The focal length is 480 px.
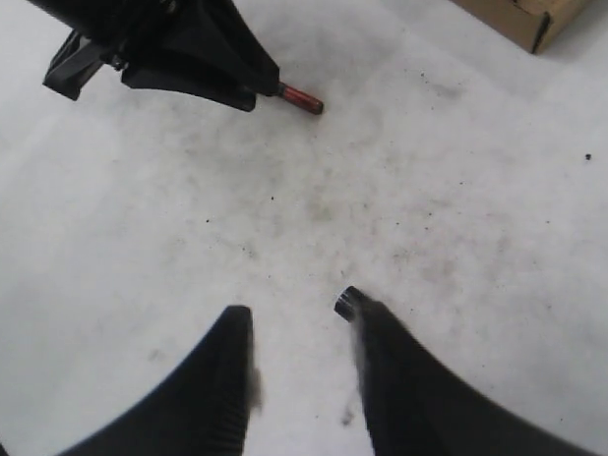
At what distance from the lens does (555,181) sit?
264mm

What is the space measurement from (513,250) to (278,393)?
0.506ft

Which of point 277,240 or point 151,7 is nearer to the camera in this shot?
point 151,7

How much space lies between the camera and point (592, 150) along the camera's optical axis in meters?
0.26

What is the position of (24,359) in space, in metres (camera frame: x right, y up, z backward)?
(-0.192, -0.090, -0.339)

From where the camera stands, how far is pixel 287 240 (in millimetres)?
301

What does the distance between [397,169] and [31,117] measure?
0.29 metres

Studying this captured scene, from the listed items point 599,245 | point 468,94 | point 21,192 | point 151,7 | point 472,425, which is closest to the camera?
point 472,425

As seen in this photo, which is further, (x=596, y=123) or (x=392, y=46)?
(x=392, y=46)

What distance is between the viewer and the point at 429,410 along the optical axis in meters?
0.07

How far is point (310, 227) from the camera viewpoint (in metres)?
0.30

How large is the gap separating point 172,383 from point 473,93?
260mm

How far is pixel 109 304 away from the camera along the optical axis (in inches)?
12.92

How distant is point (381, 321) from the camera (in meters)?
0.10

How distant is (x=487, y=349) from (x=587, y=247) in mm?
74

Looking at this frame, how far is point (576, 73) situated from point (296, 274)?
198 mm

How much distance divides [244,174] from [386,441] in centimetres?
24.4

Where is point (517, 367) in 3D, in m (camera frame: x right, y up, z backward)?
(0.110, -0.071, -0.253)

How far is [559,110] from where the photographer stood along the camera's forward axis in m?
0.27

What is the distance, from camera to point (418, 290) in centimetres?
27.4

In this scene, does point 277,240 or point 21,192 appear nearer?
point 277,240

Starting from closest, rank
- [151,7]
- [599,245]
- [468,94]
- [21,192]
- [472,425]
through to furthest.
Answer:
[472,425], [151,7], [599,245], [468,94], [21,192]

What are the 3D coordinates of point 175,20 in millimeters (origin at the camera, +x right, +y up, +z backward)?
(-58, 95, -217)
